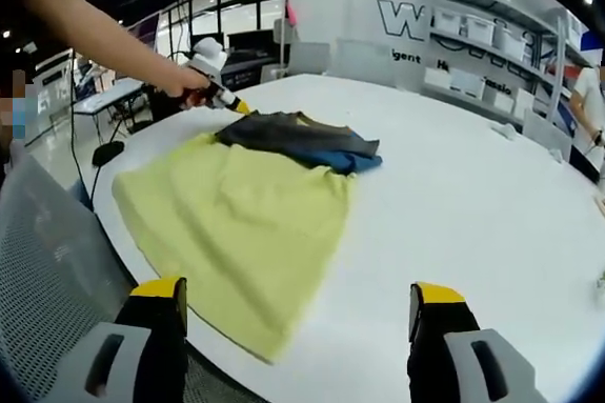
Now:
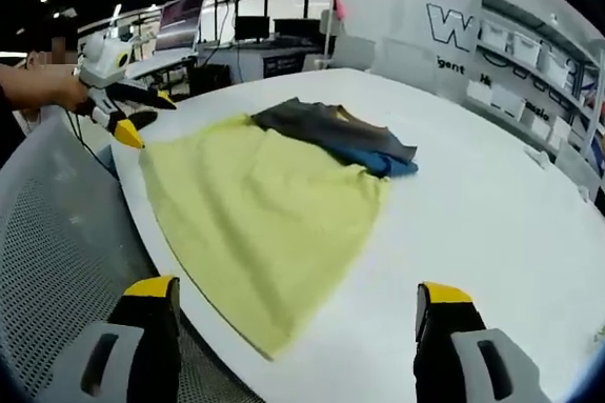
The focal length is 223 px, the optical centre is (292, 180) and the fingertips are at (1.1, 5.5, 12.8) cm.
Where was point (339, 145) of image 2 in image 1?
[302, 150]
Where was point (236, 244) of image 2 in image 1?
[216, 258]
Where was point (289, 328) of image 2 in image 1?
[282, 331]
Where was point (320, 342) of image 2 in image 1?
[313, 341]
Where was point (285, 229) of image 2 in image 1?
[261, 238]
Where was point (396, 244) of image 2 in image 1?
[371, 236]
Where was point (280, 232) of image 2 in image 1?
[257, 240]
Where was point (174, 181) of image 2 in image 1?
[148, 206]
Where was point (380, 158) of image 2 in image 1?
[344, 156]
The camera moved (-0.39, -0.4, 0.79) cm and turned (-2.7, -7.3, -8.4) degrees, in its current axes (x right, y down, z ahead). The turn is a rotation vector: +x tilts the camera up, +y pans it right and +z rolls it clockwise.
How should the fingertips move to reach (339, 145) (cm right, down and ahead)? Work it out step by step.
In image 1: (302, 150)
Lens distortion: small
With the camera's turn undone = (302, 150) rotated by (2.7, 7.3, 8.4) degrees = (336, 143)
Disparity in x = 336 - 339 = -3 px, too small to triangulate
Depth by eye: about 33.7 cm
Right of the camera: about 7.3 cm
Down from the camera: about -5.4 cm
Offset = (right, down, depth) - fingertips = (7.3, -5.4, 33.7) - (1.1, 5.5, 12.8) = (6.2, -10.9, 20.9) cm
Between the fingers? no
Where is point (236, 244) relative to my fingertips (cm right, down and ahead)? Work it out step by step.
In image 1: (216, 258)
Lens distortion: small
With the camera's turn undone = (216, 258) rotated by (2.7, 7.3, 8.4) degrees = (238, 235)
Disparity in y = 235 - 244 = -9 px, too small to triangulate
Depth by eye: about 20.3 cm
Right of the camera: about -5.4 cm
Down from the camera: about 6.1 cm
Offset = (right, down, depth) - fingertips = (-5.4, 6.1, 20.3) - (1.1, 5.5, 12.8) = (-6.5, 0.6, 7.5) cm
Between the fingers? no
